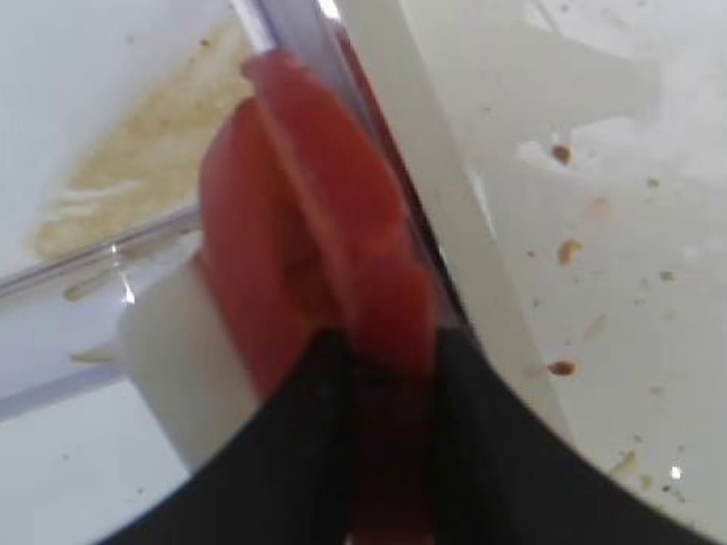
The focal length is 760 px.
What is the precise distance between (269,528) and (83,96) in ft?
0.421

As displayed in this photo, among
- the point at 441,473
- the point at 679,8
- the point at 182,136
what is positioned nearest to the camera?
the point at 441,473

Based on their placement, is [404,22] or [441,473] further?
[404,22]

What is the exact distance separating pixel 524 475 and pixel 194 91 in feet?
0.389

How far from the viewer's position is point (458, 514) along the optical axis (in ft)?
0.298

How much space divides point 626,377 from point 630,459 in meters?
0.025

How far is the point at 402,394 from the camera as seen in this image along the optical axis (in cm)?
10.8

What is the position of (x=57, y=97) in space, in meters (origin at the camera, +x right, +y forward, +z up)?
(-0.067, 0.169, 0.039)

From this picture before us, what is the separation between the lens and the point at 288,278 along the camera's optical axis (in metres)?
0.120

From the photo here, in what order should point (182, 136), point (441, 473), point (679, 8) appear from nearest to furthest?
point (441, 473), point (679, 8), point (182, 136)

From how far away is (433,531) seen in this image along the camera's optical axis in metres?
0.114

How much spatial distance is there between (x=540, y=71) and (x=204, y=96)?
7.2 cm

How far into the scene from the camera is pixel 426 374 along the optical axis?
0.108m

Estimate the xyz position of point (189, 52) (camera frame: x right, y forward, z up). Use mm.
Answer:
(-37, 161, 47)

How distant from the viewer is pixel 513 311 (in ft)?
0.595

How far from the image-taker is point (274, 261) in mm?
120

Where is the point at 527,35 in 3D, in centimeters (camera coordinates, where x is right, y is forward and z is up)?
(3.3, 15.1, 4.8)

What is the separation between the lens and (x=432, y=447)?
0.111m

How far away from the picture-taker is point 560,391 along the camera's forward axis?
0.191m

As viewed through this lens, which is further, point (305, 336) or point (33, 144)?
point (33, 144)

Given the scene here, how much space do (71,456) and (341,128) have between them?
0.470 ft

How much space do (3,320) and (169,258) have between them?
0.157ft

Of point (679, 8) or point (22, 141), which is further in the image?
point (22, 141)
